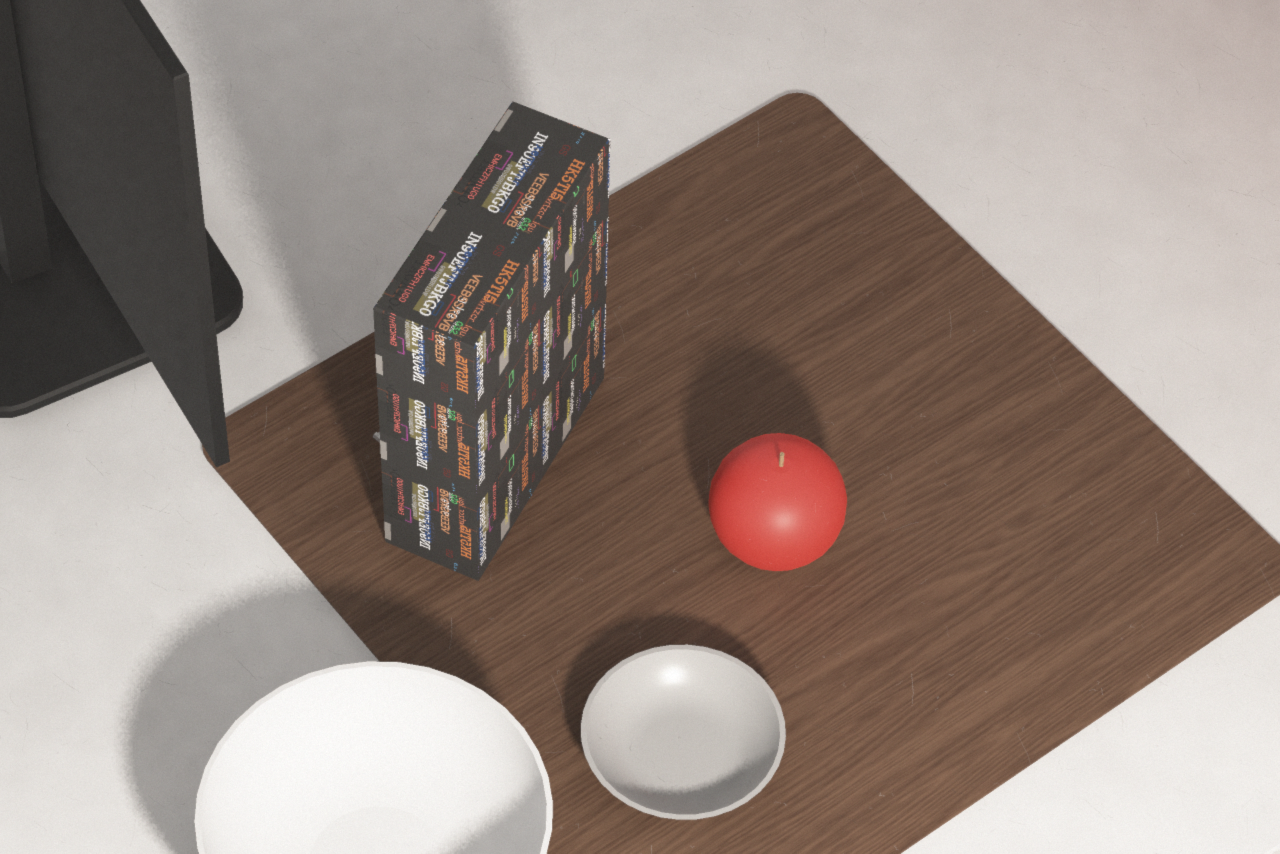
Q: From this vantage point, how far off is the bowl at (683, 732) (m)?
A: 2.06 m
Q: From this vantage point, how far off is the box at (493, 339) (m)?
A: 1.97 m
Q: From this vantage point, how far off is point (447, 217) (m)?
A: 1.99 m
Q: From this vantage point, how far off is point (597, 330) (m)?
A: 2.15 m
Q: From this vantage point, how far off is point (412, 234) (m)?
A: 2.26 m
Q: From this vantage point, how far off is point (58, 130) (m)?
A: 2.07 m
